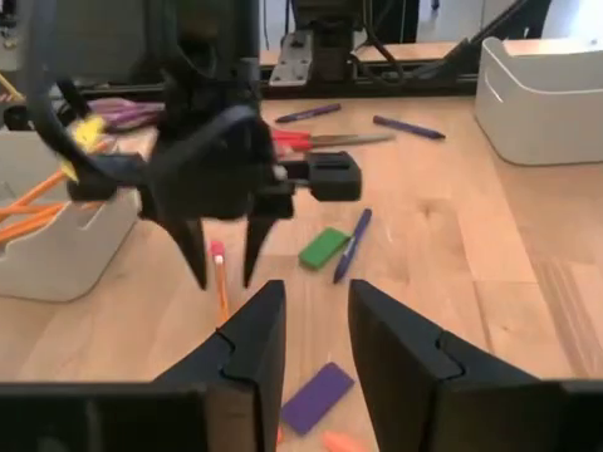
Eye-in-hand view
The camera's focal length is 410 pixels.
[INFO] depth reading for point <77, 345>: 297 millimeters
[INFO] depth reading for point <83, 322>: 313 millimeters
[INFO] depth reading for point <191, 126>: 204 millimeters
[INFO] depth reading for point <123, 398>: 34 millimeters
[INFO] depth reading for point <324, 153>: 256 millimeters
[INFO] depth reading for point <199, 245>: 282 millimeters
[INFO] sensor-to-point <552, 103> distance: 364 millimeters
